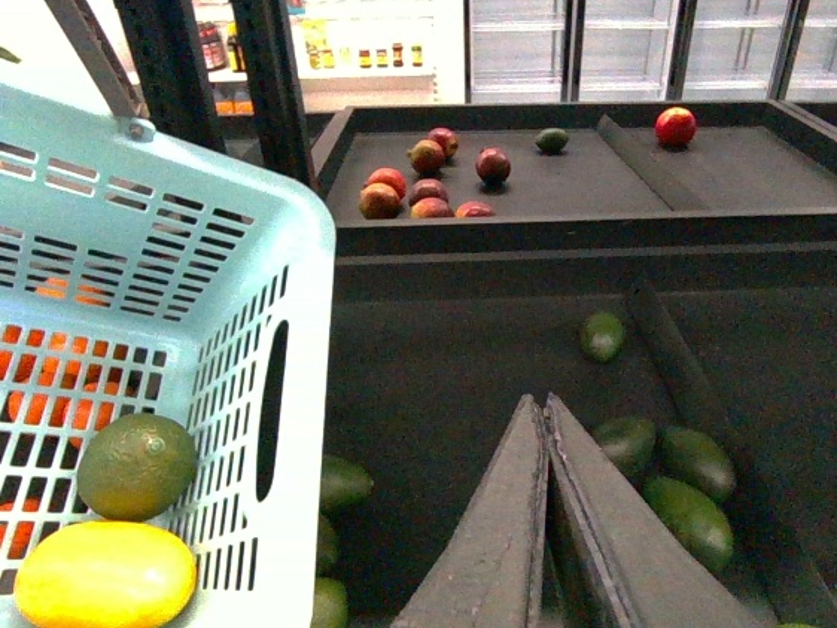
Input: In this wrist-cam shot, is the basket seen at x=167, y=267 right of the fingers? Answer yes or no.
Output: no
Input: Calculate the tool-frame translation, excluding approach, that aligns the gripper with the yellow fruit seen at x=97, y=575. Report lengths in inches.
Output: 8.6 in to the left / 9.3 in down
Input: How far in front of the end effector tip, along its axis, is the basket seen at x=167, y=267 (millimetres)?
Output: roughly 286 mm
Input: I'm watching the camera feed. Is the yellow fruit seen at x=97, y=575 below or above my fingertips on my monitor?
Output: below
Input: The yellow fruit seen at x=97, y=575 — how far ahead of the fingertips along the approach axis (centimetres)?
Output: roughly 12.2 cm
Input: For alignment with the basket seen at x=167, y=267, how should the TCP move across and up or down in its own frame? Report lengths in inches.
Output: 8.9 in to the left / 5.2 in down
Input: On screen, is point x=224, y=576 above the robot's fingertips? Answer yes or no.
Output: no
